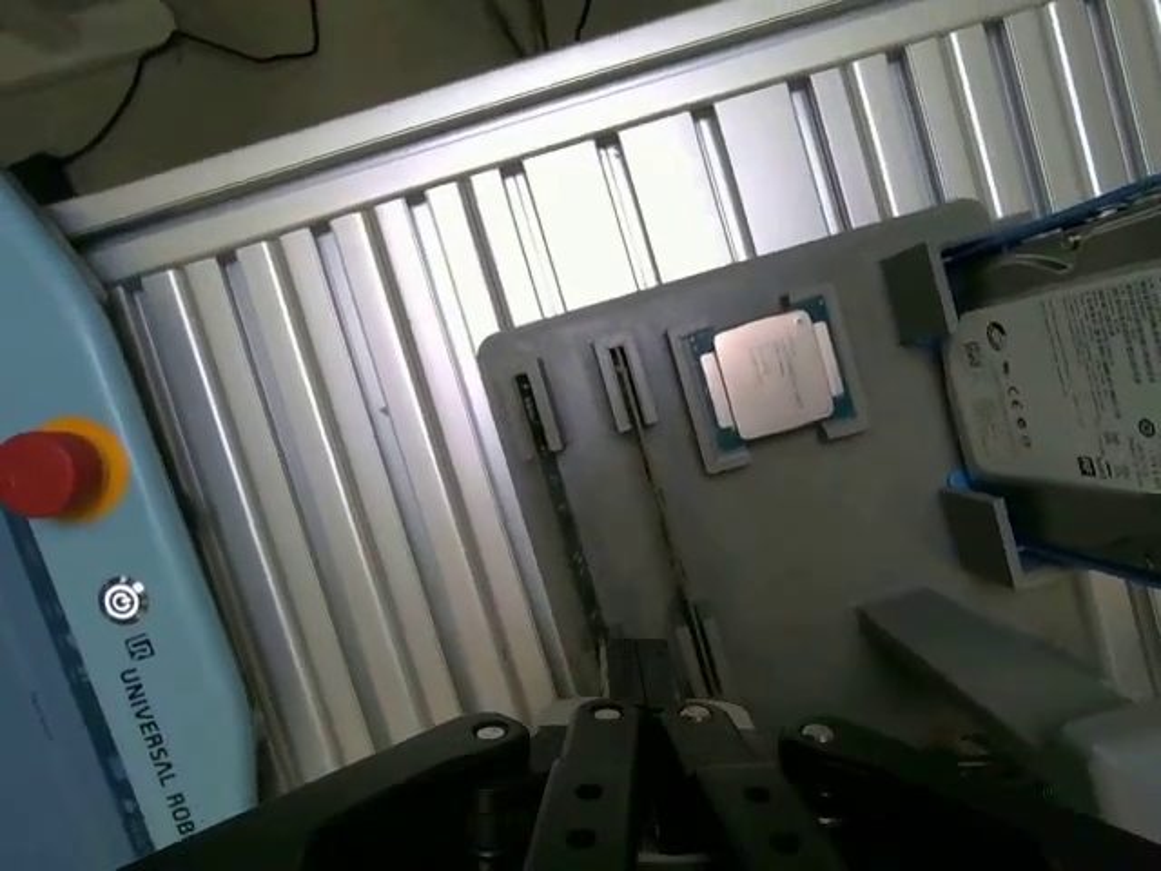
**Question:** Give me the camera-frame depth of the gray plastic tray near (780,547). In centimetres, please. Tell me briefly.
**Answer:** Its depth is about 28.1 centimetres.

